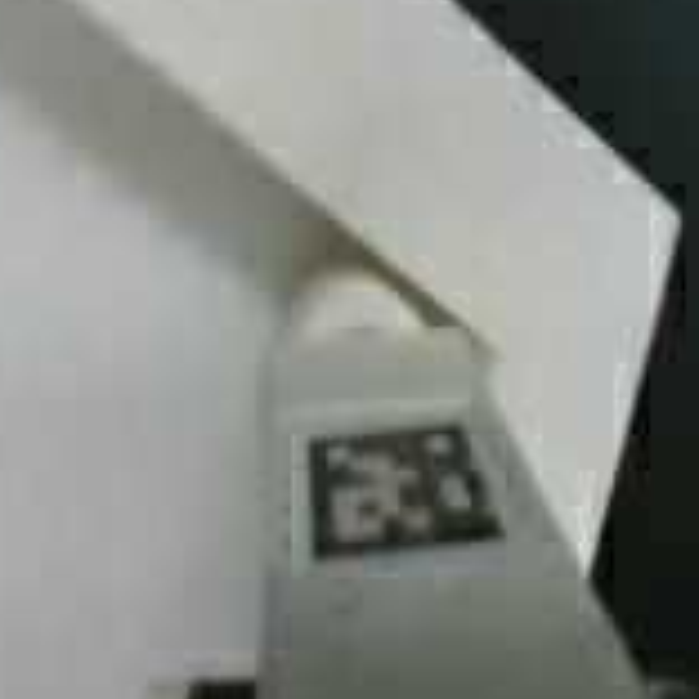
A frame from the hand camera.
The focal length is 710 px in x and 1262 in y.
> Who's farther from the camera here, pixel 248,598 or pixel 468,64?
pixel 248,598
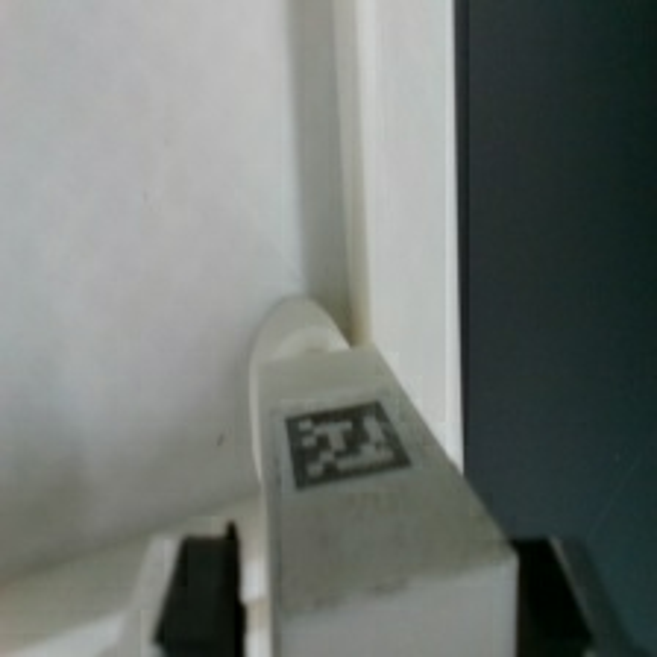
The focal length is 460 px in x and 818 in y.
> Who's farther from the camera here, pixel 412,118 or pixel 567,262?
pixel 567,262
